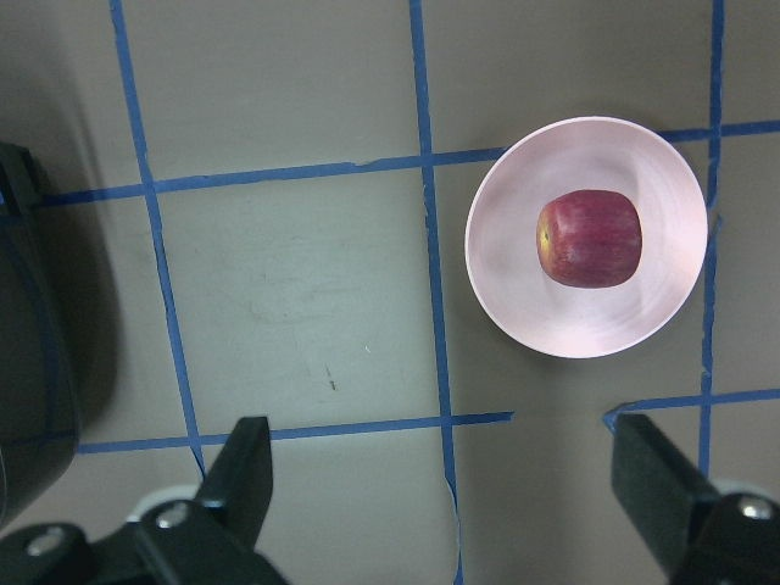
Q: Seen from the camera, to align the gripper with the apple at (589, 230), should I move the gripper left or right?
A: Right
Q: Sweeping your eyes across from the right edge, would the apple at (589, 230) be seen before or after the midpoint?
A: Before
